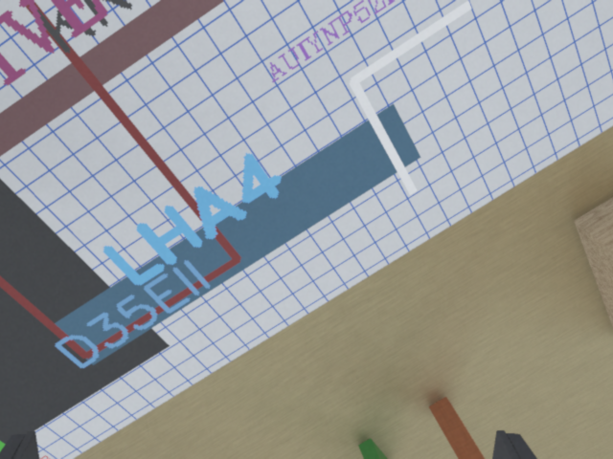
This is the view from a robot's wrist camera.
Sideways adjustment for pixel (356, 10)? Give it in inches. Approximately 1.2 inches right.
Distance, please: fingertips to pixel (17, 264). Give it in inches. Something like 5.7 inches.
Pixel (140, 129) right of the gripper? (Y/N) N
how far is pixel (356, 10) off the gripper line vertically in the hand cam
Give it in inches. You need 2.9 inches up.
